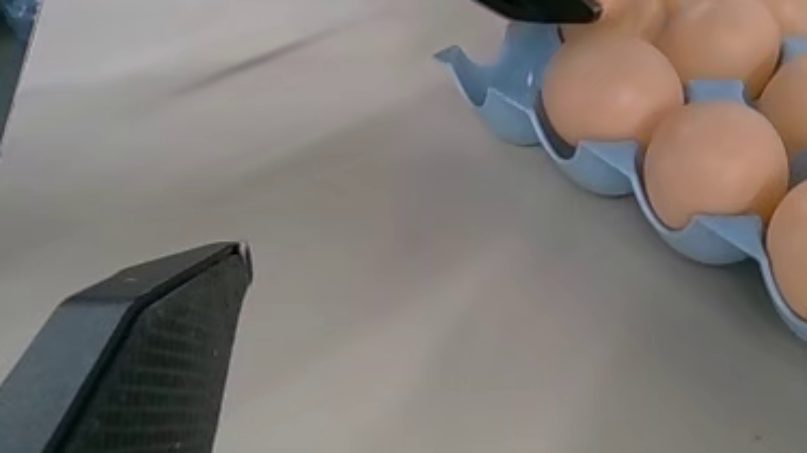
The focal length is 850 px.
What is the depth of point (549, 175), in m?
0.314
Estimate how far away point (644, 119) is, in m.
0.268
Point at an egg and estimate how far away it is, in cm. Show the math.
Location: (717, 158)
Edge pixels: (644, 169), (786, 155)
Size in the image = sqrt((786 - 644)^2 + (169 - 155)^2) = 143 px
Real size ≈ 4.0 cm
Distance = focal length * real size / size in the image = 850 * 4.0 / 143 = 23.8 cm
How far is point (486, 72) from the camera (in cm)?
31.8
